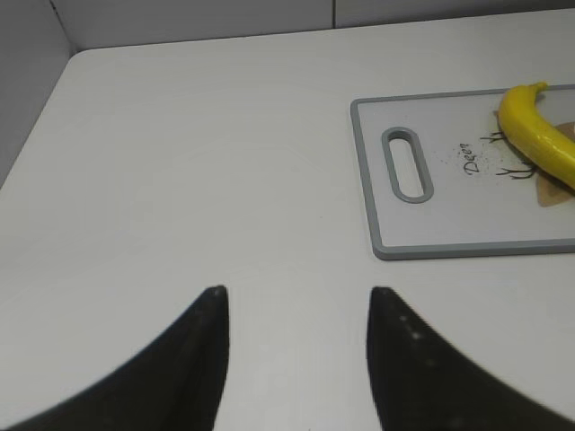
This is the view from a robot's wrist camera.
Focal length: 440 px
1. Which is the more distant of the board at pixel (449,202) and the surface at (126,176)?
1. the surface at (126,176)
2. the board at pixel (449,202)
1
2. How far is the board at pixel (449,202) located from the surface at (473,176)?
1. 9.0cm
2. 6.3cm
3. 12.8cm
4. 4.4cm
4
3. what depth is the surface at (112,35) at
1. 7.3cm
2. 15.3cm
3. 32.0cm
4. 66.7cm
4
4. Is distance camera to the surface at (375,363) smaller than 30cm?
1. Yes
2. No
1
